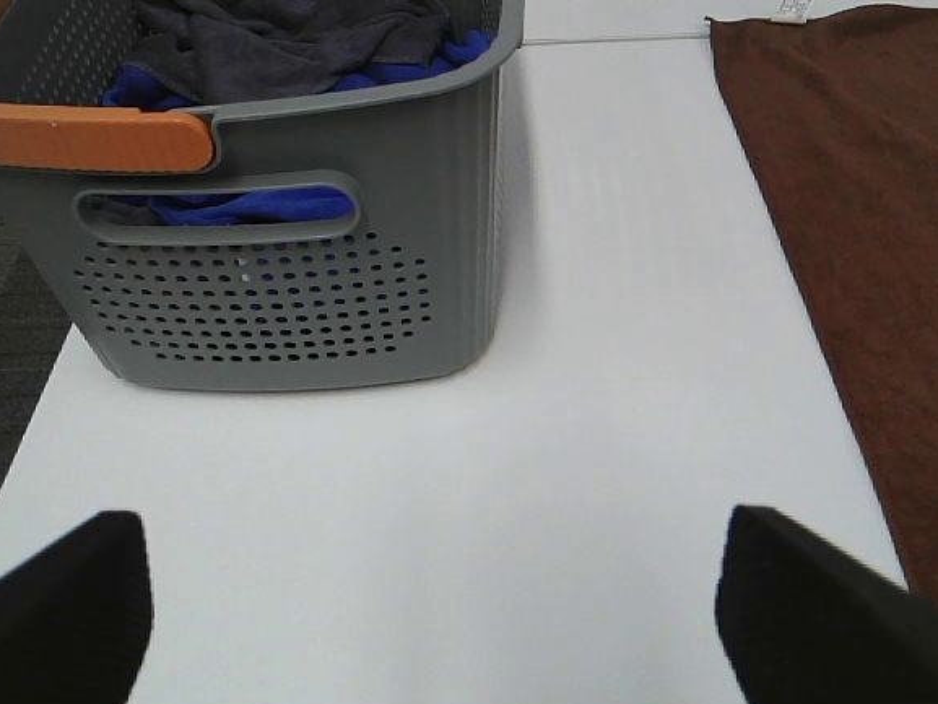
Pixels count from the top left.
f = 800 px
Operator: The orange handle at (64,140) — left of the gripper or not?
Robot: yes
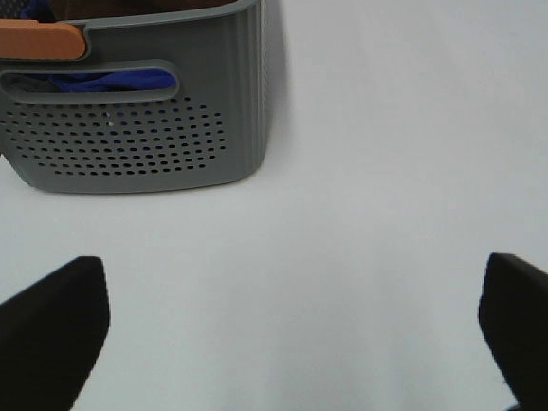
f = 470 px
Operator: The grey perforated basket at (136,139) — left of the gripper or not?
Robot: yes
